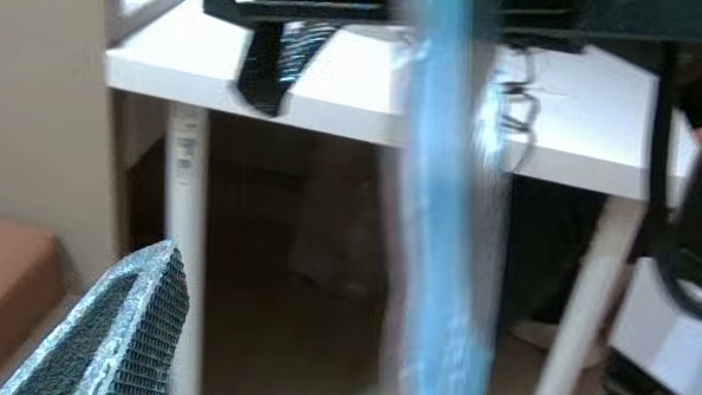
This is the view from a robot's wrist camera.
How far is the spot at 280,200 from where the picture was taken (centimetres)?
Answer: Approx. 192.2 cm.
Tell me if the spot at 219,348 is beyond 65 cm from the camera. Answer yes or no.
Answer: Yes.
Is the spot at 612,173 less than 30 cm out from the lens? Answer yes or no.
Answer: No.
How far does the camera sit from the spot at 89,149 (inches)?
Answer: Approx. 31.9 in.
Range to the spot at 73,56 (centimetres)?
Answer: Approx. 76.5 cm.
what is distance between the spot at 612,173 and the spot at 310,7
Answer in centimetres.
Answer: Approx. 60.3 cm.
